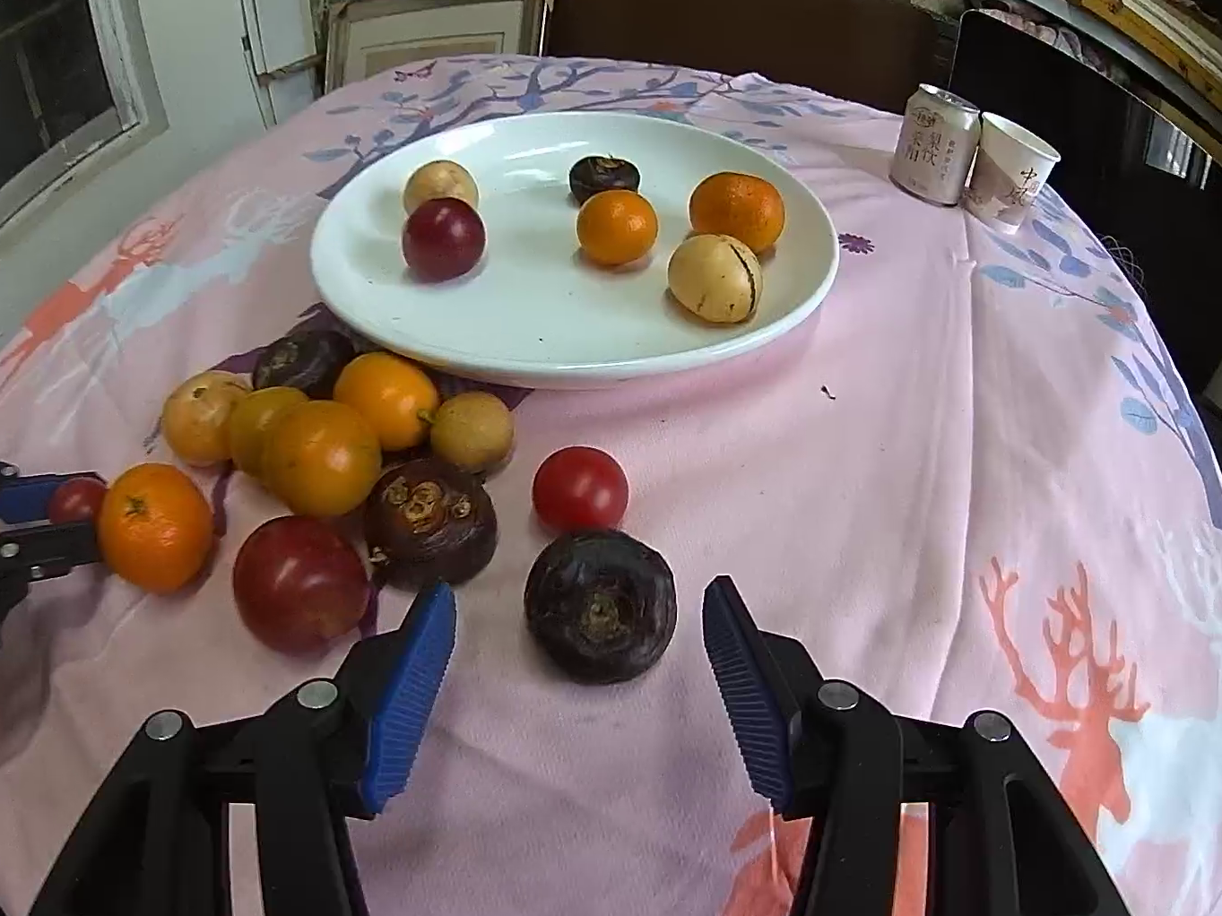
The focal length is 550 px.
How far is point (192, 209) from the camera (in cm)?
34.2
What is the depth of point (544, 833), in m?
0.12
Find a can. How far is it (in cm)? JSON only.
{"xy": [939, 139], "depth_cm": 30.3}
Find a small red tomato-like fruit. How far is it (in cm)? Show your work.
Pixel: (580, 487)
Edge pixels: (533, 489), (628, 489)
Apparent span = 628 - 533 = 95 px
Real span ≈ 2.8 cm
Depth = focal length * real span / apparent span = 550 * 2.8 / 95 = 16.2 cm
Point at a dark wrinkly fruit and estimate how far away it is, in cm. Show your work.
Pixel: (601, 604)
Edge pixels: (592, 530), (607, 682)
Apparent span = sqrt((607 - 592)^2 + (682 - 530)^2) = 153 px
Real span ≈ 4.1 cm
Depth = focal length * real span / apparent span = 550 * 4.1 / 153 = 14.7 cm
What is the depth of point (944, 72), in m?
0.73
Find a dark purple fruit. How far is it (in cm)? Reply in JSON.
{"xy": [431, 523], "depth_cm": 15.4}
